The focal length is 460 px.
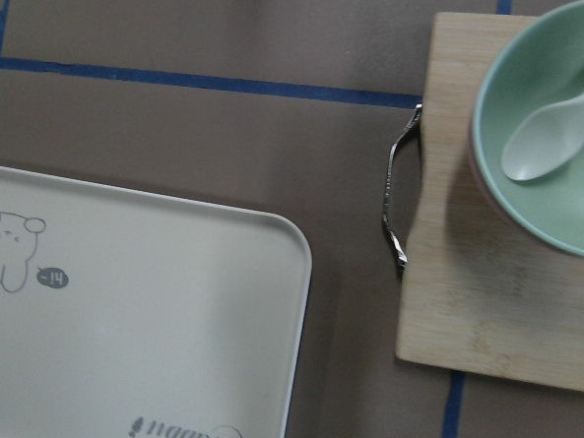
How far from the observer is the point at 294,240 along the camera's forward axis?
32.8cm

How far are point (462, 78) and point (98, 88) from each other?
277mm

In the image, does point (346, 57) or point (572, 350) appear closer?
point (572, 350)

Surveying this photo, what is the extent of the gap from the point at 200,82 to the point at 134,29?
75 mm

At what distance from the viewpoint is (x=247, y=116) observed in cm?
34.1

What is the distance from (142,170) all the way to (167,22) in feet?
0.390

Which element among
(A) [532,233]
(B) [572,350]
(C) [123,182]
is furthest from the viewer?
(C) [123,182]

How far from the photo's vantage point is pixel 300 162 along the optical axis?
0.331 m

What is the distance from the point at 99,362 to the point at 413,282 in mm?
241

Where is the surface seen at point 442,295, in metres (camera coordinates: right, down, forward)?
(0.100, 0.051, 0.300)

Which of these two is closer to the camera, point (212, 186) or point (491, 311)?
point (491, 311)

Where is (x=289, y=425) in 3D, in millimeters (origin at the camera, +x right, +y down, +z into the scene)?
(-2, 146, 323)

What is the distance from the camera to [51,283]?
361 mm

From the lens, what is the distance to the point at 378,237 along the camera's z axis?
12.54 inches

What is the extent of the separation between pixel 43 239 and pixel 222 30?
0.216 metres

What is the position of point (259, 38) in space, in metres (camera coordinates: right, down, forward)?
(-0.024, -0.136, 0.343)

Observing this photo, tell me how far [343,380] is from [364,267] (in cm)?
8.0

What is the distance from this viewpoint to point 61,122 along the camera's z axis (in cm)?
37.4

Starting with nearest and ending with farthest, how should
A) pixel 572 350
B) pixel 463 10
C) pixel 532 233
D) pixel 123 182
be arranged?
pixel 532 233
pixel 572 350
pixel 463 10
pixel 123 182

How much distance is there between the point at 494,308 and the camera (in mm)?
294

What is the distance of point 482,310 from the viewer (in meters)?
0.295

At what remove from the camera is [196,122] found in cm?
34.8

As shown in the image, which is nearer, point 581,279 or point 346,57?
point 581,279
